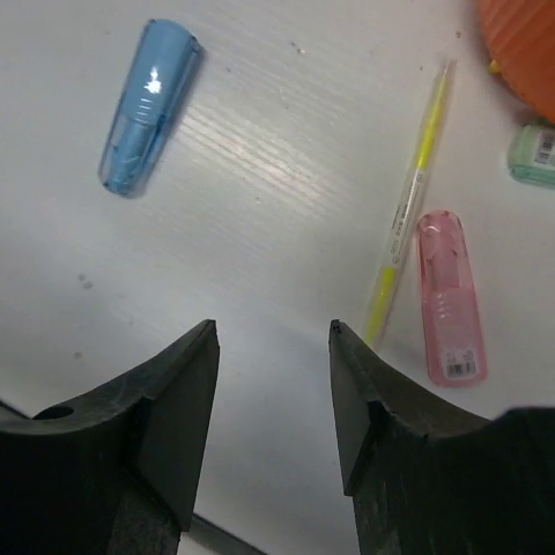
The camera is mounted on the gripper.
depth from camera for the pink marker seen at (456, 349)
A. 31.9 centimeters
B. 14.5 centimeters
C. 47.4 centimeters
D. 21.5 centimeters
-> D. 21.5 centimeters
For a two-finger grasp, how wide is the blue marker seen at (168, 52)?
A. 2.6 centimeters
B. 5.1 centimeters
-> A. 2.6 centimeters
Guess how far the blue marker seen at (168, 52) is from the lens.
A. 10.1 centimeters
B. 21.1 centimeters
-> B. 21.1 centimeters
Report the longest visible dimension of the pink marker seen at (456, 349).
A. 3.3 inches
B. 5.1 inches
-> A. 3.3 inches
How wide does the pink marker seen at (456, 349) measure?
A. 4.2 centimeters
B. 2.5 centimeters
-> B. 2.5 centimeters
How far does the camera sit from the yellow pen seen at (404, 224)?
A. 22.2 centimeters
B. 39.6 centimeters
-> A. 22.2 centimeters
